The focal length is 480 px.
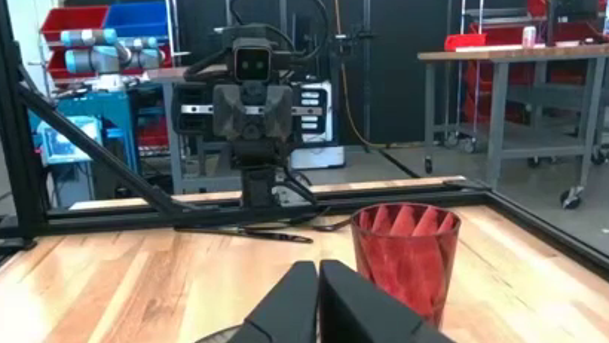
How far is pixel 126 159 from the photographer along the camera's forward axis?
2.602 metres

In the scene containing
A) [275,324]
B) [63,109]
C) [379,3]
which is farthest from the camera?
[379,3]

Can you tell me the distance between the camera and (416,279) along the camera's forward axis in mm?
368

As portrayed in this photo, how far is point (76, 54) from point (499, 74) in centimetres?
257.8

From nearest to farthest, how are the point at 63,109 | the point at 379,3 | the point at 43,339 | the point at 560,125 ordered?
the point at 43,339 → the point at 63,109 → the point at 560,125 → the point at 379,3

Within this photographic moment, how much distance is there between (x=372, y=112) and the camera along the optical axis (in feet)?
15.105

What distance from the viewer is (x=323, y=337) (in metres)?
0.093

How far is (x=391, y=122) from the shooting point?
463.4 cm

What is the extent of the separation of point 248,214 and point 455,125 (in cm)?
383.4

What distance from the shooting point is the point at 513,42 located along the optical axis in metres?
3.733

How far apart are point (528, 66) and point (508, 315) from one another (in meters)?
3.786

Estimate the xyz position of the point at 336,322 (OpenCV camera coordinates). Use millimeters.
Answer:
(6, 27, 84)

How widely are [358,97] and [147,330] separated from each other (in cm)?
424.4

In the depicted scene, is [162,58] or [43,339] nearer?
[43,339]

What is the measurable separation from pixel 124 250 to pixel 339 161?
11.055ft

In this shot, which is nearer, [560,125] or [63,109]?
[63,109]

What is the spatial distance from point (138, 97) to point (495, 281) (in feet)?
8.317

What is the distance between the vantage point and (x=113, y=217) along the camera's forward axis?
760mm

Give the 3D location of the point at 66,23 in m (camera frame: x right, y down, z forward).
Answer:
(-1.629, -1.014, 3.217)

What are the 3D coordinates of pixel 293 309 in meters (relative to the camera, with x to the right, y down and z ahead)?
(-0.002, 0.022, 0.076)

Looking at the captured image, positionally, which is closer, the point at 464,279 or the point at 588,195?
the point at 464,279

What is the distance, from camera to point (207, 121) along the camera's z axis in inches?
23.93

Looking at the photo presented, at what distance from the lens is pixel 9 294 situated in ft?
1.749
